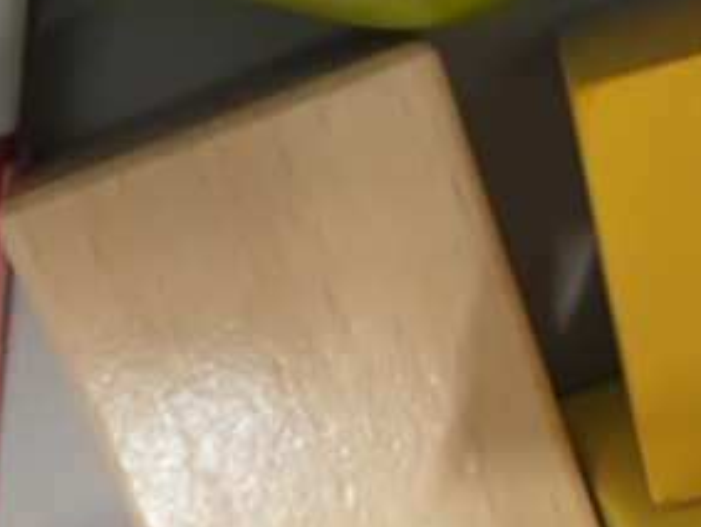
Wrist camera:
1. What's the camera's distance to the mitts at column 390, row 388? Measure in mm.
not visible
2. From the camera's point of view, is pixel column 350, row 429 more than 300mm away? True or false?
false
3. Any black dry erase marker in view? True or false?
false
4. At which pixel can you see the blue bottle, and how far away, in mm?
no blue bottle in this image
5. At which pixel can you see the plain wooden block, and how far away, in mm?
column 313, row 449, 125mm
